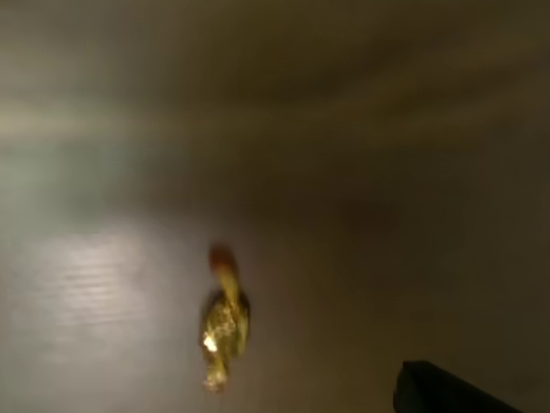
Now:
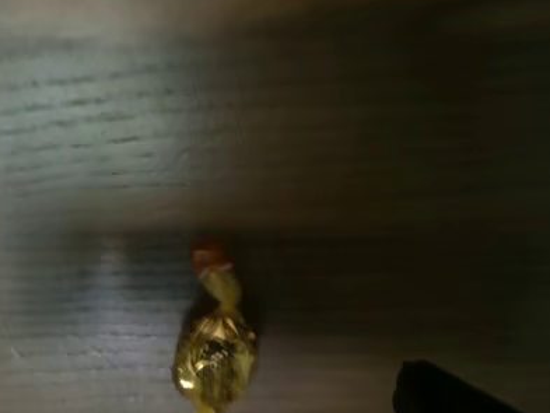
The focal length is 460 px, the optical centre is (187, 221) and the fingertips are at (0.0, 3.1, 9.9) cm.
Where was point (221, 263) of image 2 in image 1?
[223, 265]
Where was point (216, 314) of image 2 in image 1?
[224, 298]
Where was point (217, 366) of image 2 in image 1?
[227, 330]
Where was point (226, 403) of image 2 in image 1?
[232, 356]
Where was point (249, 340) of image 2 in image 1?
[245, 314]
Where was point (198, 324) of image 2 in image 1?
[213, 305]
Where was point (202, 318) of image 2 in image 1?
[215, 301]
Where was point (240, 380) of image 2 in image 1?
[241, 340]
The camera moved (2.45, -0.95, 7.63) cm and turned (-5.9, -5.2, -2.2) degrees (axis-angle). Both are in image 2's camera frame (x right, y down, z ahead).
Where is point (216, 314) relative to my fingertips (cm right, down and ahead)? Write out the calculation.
Same point in image 1: (224, 298)
Lens distortion: small
Corrected for the turn = (224, 298) rotated by (5.9, 5.2, 2.2) degrees = (264, 253)
Disparity in y = 253 − 314 = -61 px
Pixels from centre = 253 − 221 = 32 px
Depth = (focal length × move down − pixels from centre × move ahead) / disparity = (460 × (-0.95) − 32 × 7.63) / (-61) = (-437 − 244.16) / (-61) = -681.16 / (-61) = 11.2 cm
Right of the camera = (x − centre x) × depth / focal length = (216 − 187) × 11.2 / 460 = 0.7 cm
Down from the camera = (y − centre y) × depth / focal length = (314 − 221) × 11.2 / 460 = 2.3 cm
Offset = (right, down, depth) − fingertips = (0.7, 2.3, 11.2) − (0.0, 3.1, 9.9) = (0.7, -0.8, 1.3) cm
Between the fingers? maybe
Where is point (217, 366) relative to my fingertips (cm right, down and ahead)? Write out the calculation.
Same point in image 1: (227, 330)
Lens distortion: small
Corrected for the turn = (227, 330) rotated by (5.9, 5.2, 2.2) degrees = (265, 284)
Disparity in y = 284 − 366 = -82 px
Pixels from centre = 284 − 221 = 63 px
Depth = (focal length × move down − pixels from centre × move ahead) / disparity = (460 × (-0.95) − 63 × 7.63) / (-82) = (-437 − 480.69) / (-82) = -917.69 / (-82) = 11.2 cm
Right of the camera = (x − centre x) × depth / focal length = (217 − 187) × 11.2 / 460 = 0.7 cm
Down from the camera = (y − centre y) × depth / focal length = (366 − 221) × 11.2 / 460 = 3.5 cm
Offset = (right, down, depth) − fingertips = (0.7, 3.5, 11.2) − (0.0, 3.1, 9.9) = (0.7, 0.4, 1.3) cm
Between the fingers? maybe
